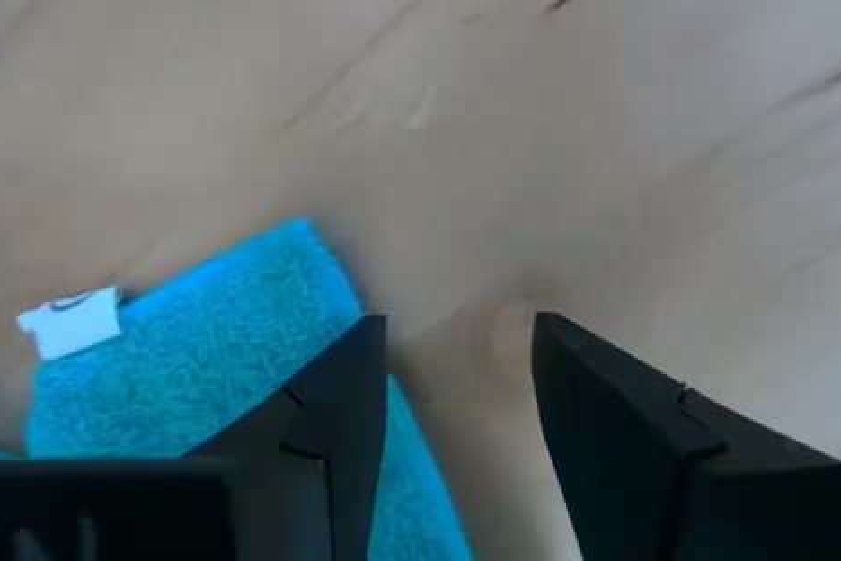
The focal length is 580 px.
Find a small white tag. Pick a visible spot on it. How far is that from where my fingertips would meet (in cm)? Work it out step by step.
Where the fingertips would meet: at (452, 344), depth ≈ 11.0 cm
Small white tag: at (72, 324), depth ≈ 12.3 cm
Forward = object depth - fingertip depth = 12.3 - 11.0 = 1.3 cm
Right of the fingertips ≈ -7.9 cm
Down from the fingertips ≈ -0.2 cm
Distance = √(forward² + right² + down²) = √(1.3² + (-7.9)² + (-0.2)²) = 8.0 cm
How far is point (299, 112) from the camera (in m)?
0.105
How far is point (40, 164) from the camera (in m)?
0.118
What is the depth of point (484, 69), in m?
0.098
